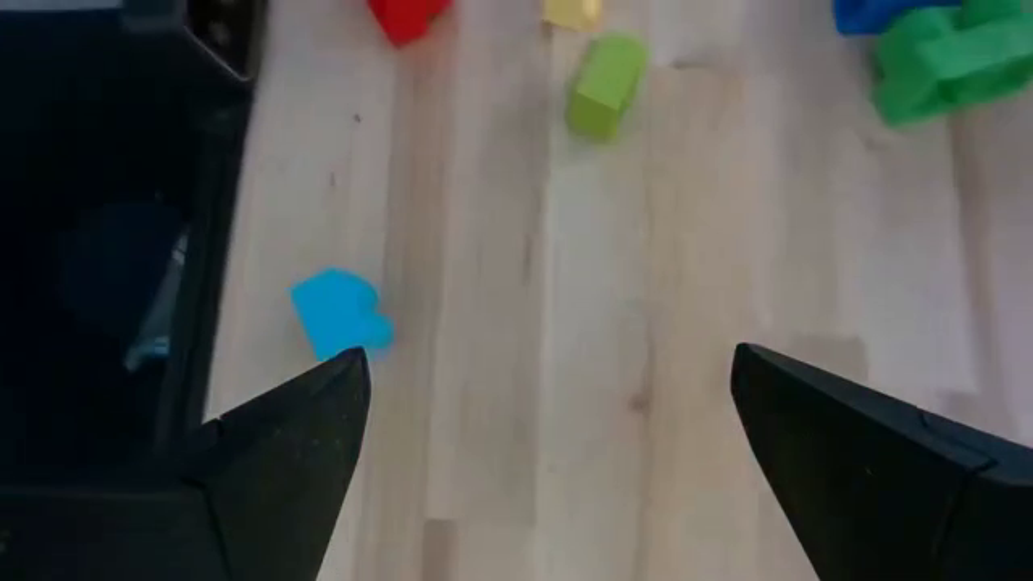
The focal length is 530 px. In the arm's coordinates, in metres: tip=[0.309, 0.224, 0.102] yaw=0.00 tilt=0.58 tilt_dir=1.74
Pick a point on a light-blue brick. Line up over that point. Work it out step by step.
Light-blue brick: pixel (341, 312)
Where the gripper would land: (570, 387)
Error right in the image ≈ -0.084 m
Error up in the image ≈ 0.027 m
Image right, in the arm's axes = (cos(yaw), sin(yaw)) = (cos(0.00), sin(0.00)) = (1.000, 0.000)
Image up, in the arm's axes = (-sin(yaw), cos(yaw)) = (0.000, 1.000)
Move = error right × image right + error up × image up = -0.084 × (1.000, 0.000) + 0.027 × (0.000, 1.000) = (-0.084, 0.027) m
Goal = tip + move = (0.309, 0.224) + (-0.084, 0.027) = (0.225, 0.251) m
Length of the move = √((-0.084)² + 0.027²) = 0.088 m
Lined up already (within 0.02 m)? 0.088 ≥ 0.02, so no
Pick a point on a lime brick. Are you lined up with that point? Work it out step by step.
Lime brick: pixel (606, 84)
Where the gripper would land: (570, 387)
Error right in the image ≈ 0.017 m
Error up in the image ≈ 0.118 m
Image right, in the arm's axes = (cos(yaw), sin(yaw)) = (cos(0.00), sin(0.00)) = (1.000, 0.000)
Image up, in the arm's axes = (-sin(yaw), cos(yaw)) = (0.000, 1.000)
Move = error right × image right + error up × image up = 0.017 × (1.000, 0.000) + 0.118 × (0.000, 1.000) = (0.017, 0.118) m
Goal = tip + move = (0.309, 0.224) + (0.017, 0.118) = (0.326, 0.342) m
Length of the move = √(0.017² + 0.118²) = 0.119 m
Lined up (within 0.02 m)? 0.119 ≥ 0.02, so no
